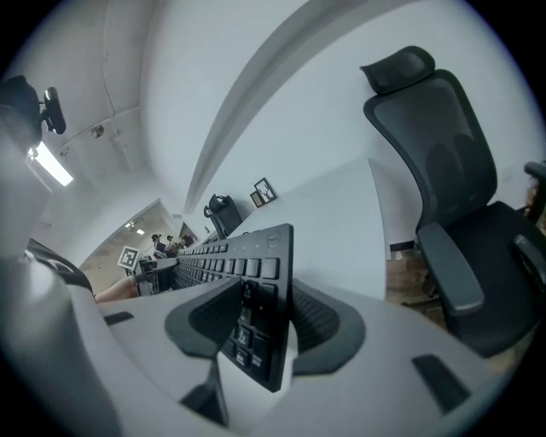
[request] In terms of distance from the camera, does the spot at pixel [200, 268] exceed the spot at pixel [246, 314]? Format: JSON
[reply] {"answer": true}
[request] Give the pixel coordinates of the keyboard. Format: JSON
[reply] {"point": [252, 274]}
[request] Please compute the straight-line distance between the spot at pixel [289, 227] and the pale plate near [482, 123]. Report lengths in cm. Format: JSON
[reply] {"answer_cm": null}
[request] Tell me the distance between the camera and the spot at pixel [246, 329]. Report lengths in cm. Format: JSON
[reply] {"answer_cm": 9.2}
